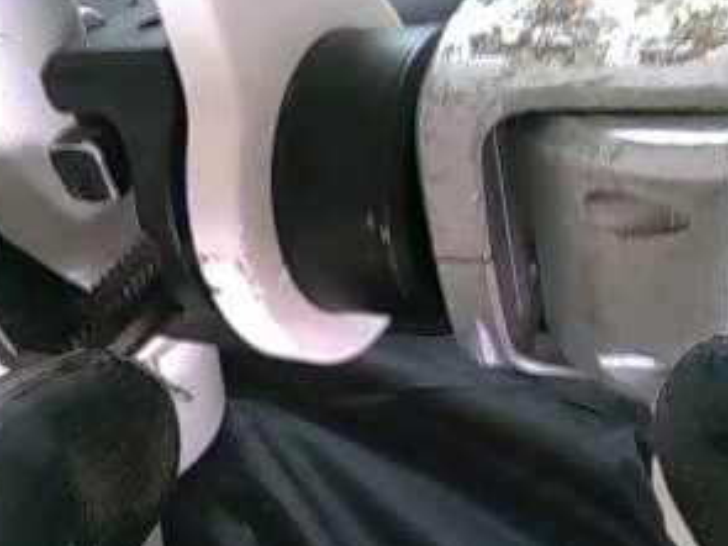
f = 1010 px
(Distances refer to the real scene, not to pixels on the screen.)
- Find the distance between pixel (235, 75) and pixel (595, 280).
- Around 2.1in, point to point.
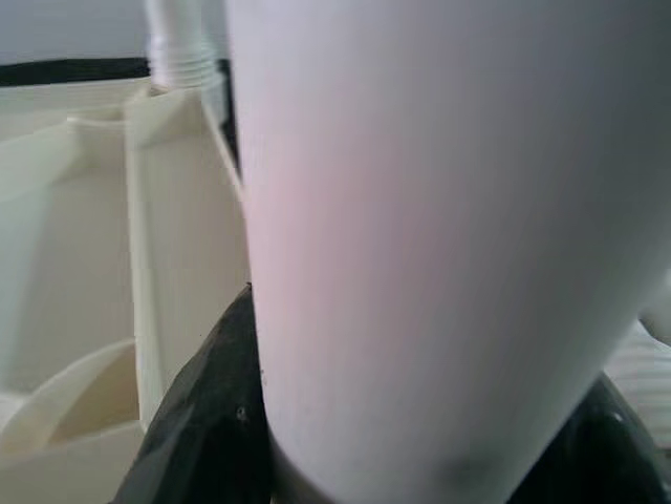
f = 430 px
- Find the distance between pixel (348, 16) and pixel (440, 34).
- Around 0.4in, point to point.
